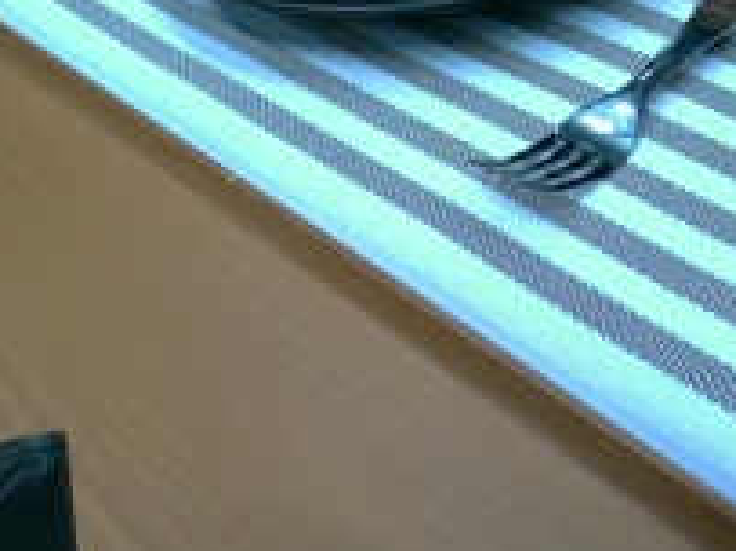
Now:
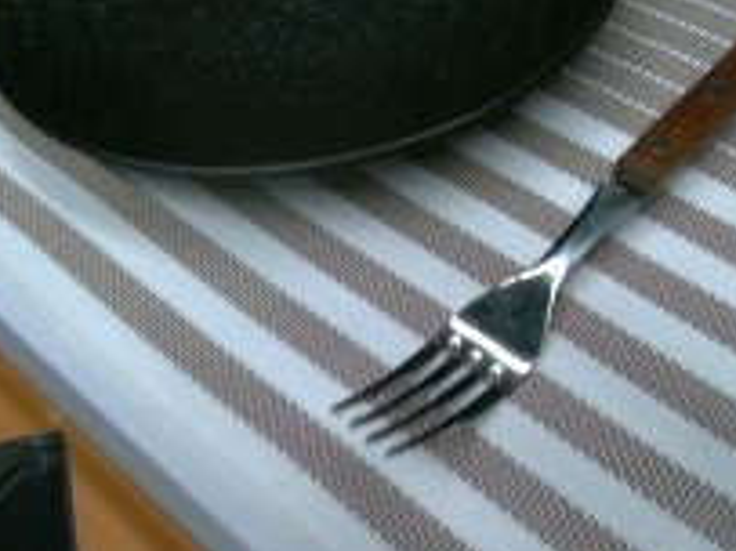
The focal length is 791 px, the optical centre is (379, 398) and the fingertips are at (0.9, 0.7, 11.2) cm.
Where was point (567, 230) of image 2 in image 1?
[647, 65]
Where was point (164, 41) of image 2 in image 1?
out of view
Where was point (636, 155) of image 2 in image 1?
[710, 2]
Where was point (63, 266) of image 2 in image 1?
[220, 100]
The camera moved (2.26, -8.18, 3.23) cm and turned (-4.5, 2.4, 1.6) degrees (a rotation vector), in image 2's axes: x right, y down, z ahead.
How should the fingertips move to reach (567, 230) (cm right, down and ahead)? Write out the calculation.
Match in image 1: (647, 65)
Lens distortion: small
With the camera's turn undone = (647, 65) rotated by (4.5, -2.4, -1.6) degrees = (609, -13)
Shift in y = -13 - 230 = -243 px
Pixels from centre = -13 - 398 = -411 px
Depth = (focal length × move down - pixels from centre × move ahead) / shift = (791 × (-8.18) - (-411) × 3.23) / (-243) = (-6470.38 - (-1327.53)) / (-243) = -5142.85 / (-243) = 21.2 cm
Right of the camera = (x - centre x) × depth / focal length = (567 - 379) × 21.2 / 791 = 5.0 cm
Down from the camera = (y - centre y) × depth / focal length = (230 - 398) × 21.2 / 791 = -4.5 cm
Offset = (right, down, depth) - fingertips = (5.0, -4.5, 21.2) - (0.9, 0.7, 11.2) = (4.1, -5.2, 10.0) cm
Between the fingers? no
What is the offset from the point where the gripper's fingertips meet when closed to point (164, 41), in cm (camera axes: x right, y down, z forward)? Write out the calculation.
Match in image 1: out of view, so can't triangulate
Estimated depth ≈ 25.2 cm
Right of the camera = (x - centre x) × depth / focal length = (164 - 379) × 25.2 / 791 = -6.8 cm
Down from the camera = (y - centre y) × depth / focal length = (41 - 398) × 25.2 / 791 = -11.4 cm
Offset = (right, down, depth) - fingertips = (-6.8, -11.4, 25.2) - (0.9, 0.7, 11.2) = (-7.7, -12.1, 14.0) cm
Between the fingers? no
